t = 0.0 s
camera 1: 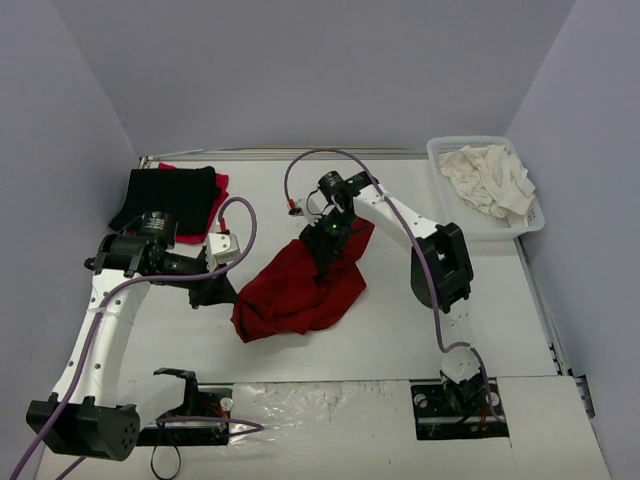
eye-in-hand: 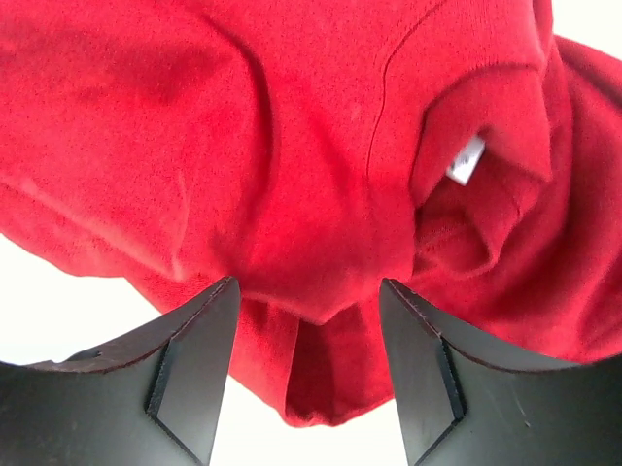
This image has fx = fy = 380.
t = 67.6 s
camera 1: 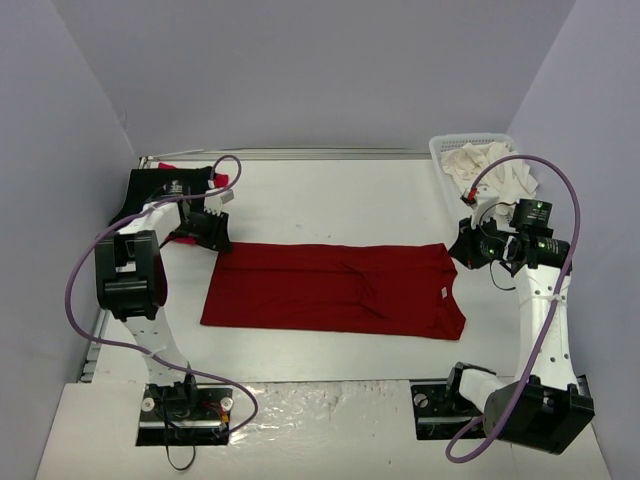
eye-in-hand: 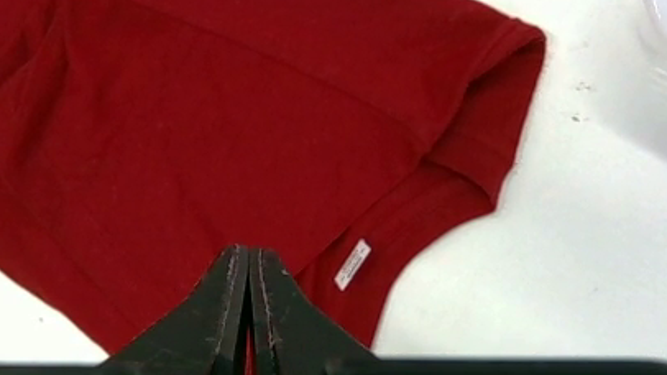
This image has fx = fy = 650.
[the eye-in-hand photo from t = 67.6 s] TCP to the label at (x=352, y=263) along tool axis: 10 centimeters.
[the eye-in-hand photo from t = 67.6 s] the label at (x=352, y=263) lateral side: Right.
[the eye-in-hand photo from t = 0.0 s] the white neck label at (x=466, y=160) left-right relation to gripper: Right.
